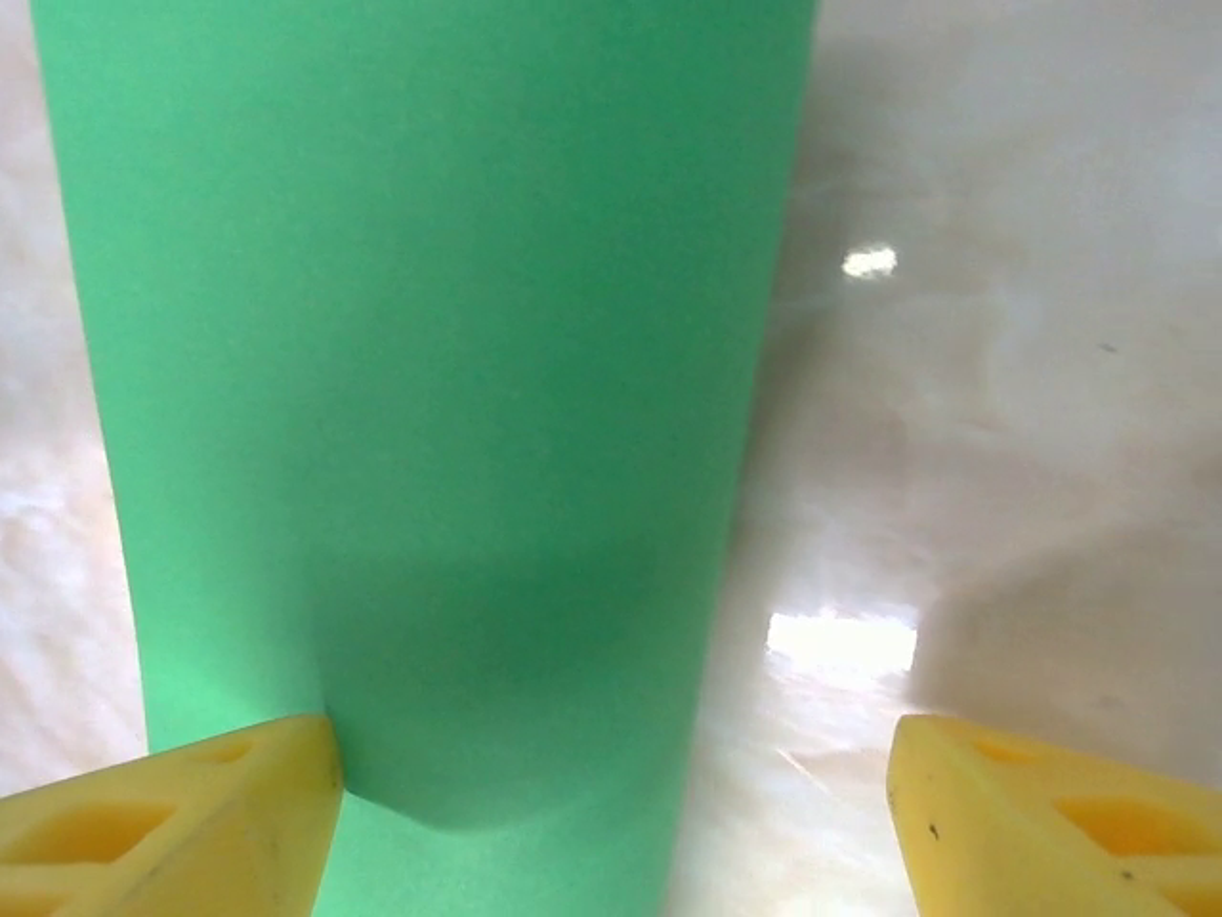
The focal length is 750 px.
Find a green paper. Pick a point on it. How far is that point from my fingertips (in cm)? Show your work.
Where the fingertips would meet: at (616, 750), depth ≈ 9.3 cm
Green paper: at (422, 258), depth ≈ 7.7 cm
Forward = object depth - fingertip depth = 7.7 - 9.3 = -1.6 cm
Right of the fingertips ≈ -2.0 cm
Down from the fingertips ≈ -5.7 cm
Total distance = √(forward² + right² + down²) = √((-1.6)² + (-2.0)² + (-5.7)²) = 6.2 cm
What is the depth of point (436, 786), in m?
0.097
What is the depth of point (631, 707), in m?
0.100
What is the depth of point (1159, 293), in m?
0.074
